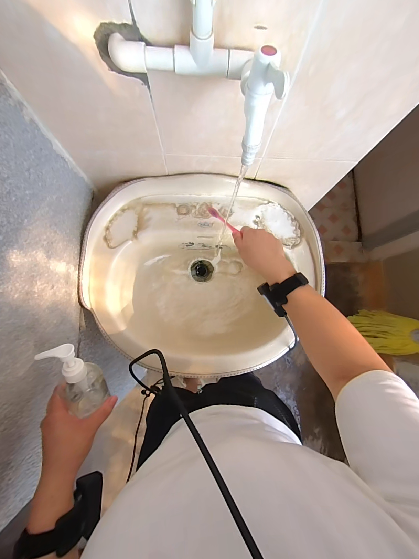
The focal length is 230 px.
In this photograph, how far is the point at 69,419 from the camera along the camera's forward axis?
0.31 metres

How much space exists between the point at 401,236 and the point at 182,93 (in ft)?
4.33

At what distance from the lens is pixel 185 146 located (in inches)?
17.37

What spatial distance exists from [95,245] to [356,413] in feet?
1.82

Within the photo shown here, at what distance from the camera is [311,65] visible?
0.969 ft

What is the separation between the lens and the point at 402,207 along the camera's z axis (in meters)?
1.13

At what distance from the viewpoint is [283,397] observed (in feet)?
4.12

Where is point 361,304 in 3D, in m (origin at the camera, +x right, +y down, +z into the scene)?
(0.850, 0.139, 1.289)

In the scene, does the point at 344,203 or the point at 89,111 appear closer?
the point at 89,111

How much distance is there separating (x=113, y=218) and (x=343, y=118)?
493 mm

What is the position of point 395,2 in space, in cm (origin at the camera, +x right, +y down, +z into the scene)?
(18.7, -27.9, 23.3)

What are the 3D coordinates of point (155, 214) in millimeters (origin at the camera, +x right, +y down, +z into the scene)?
(-128, -154, 549)

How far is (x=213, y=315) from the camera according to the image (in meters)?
0.64

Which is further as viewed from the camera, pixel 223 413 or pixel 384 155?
pixel 384 155

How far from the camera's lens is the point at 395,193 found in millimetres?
1170

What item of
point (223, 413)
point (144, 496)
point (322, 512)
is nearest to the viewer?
point (322, 512)

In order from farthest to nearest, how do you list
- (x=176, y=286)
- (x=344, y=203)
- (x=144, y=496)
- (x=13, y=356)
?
1. (x=344, y=203)
2. (x=176, y=286)
3. (x=13, y=356)
4. (x=144, y=496)

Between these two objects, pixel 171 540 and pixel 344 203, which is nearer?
pixel 171 540

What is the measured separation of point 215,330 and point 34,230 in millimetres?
435

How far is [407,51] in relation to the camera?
0.903 ft

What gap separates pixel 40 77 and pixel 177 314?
50.8cm

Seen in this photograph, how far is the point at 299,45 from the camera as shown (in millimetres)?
272
